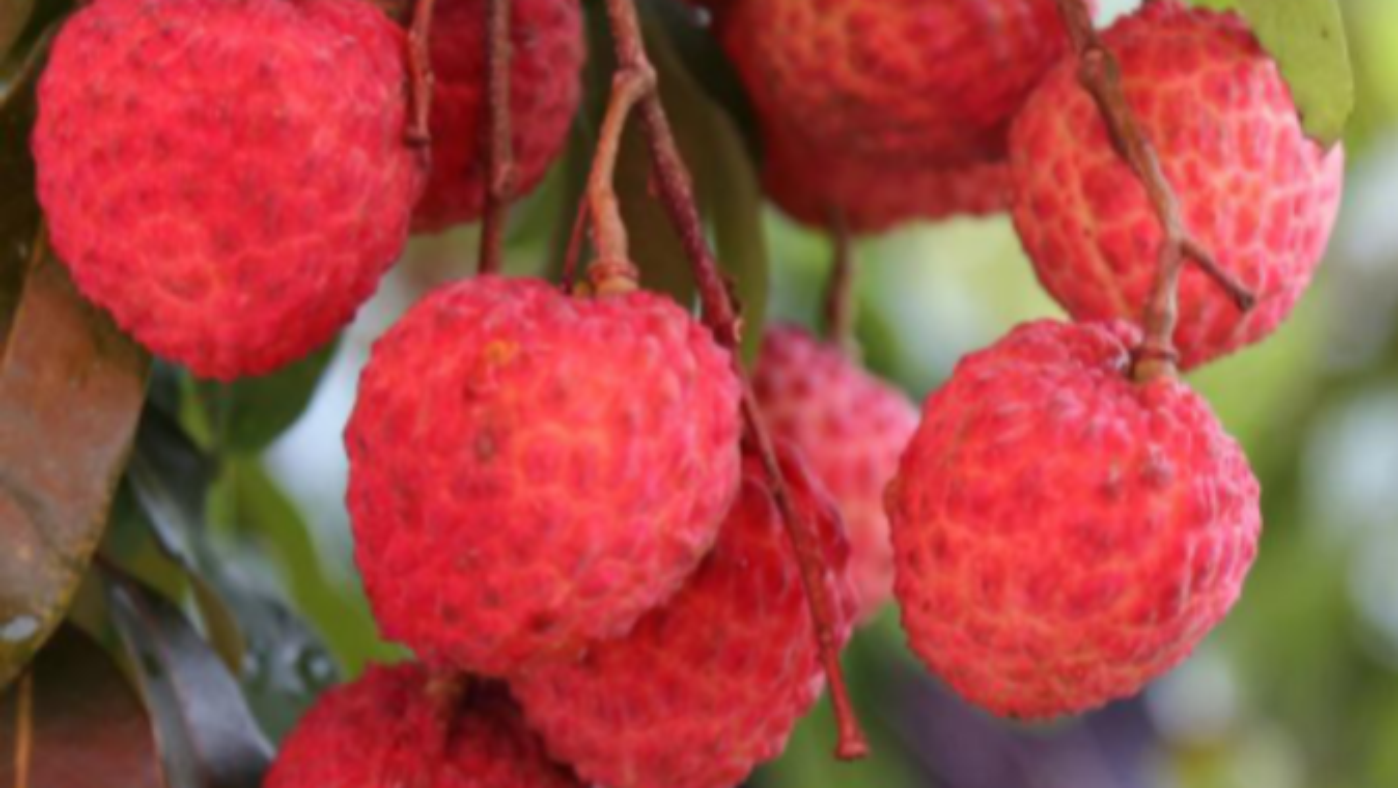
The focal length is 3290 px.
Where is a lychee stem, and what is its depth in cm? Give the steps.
Pixel: (841, 283)
Opposite edges: (841, 212), (841, 347)
Span in the image = 347 - 212 = 135 px
True span ~ 1.5 cm
Distance from the camera = focal length * true span / span in the image = 3290 * 1.5 / 135 = 36.6 cm
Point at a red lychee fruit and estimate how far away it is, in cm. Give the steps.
Pixel: (1067, 525)
Opposite edges: (1009, 712), (1125, 326)
Span in the image = sqrt((1125 - 1009)**2 + (712 - 326)**2) = 403 px
True span ~ 3.3 cm
Distance from the camera = focal length * true span / span in the image = 3290 * 3.3 / 403 = 26.9 cm
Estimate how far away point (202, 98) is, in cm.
26.4
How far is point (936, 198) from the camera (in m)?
0.351
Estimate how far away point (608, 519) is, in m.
0.257
